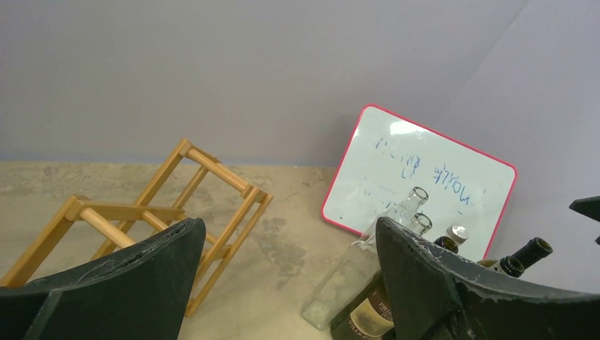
Euclidean distance, fingertips → the bottle near 347,280? Report lengths in centimetres. Leave out the unit.
34.8

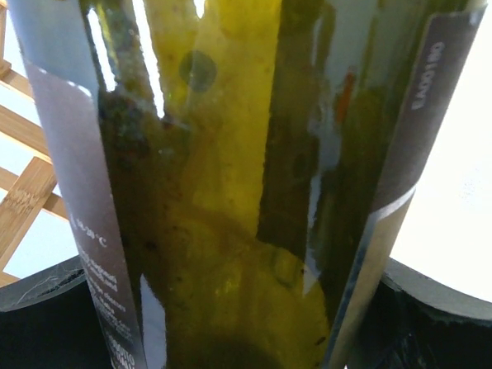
Euclidean distance, fingertips → the bottle? Report lengths in centimetres. Leave out the unit.
10.6

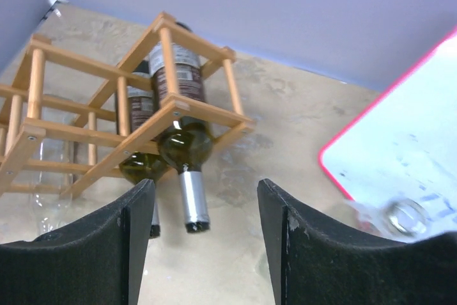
Euclidean distance, fingertips → the wooden rack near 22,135? Report lengths in centimetres. Leave out the unit.
22.3

